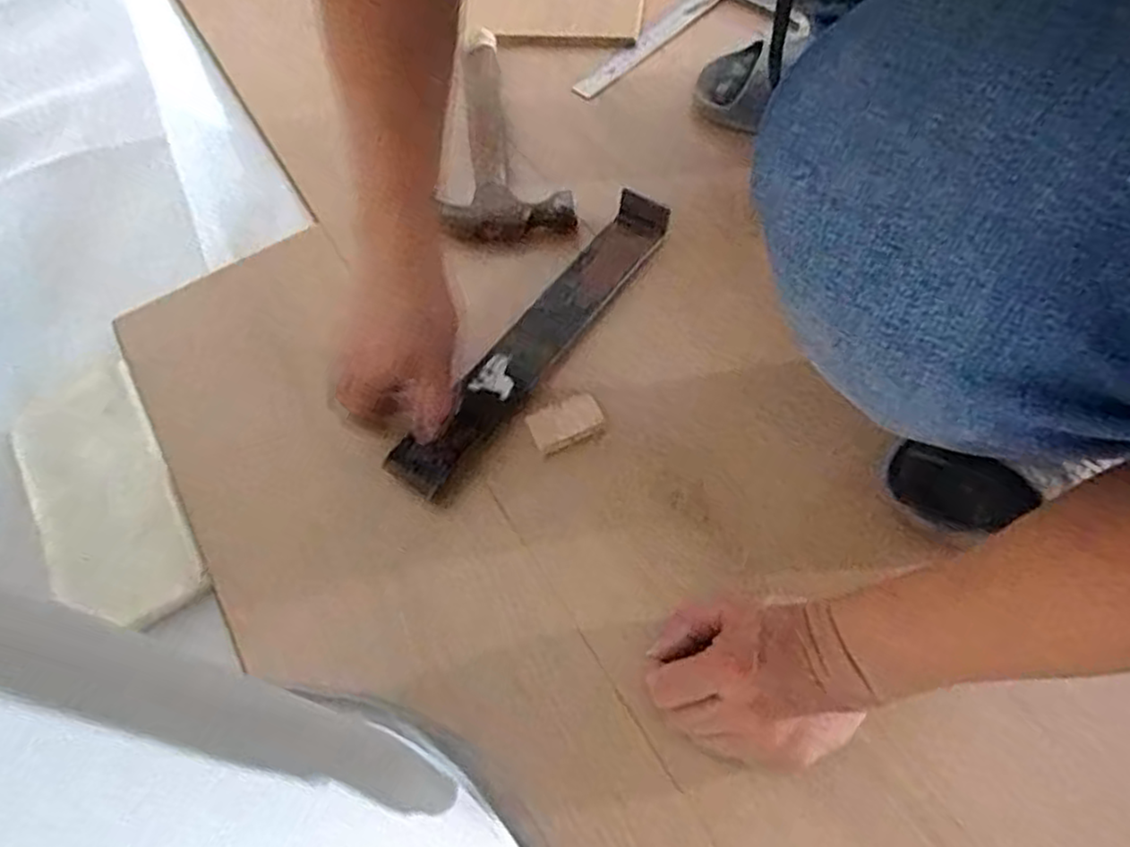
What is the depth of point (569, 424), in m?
0.543
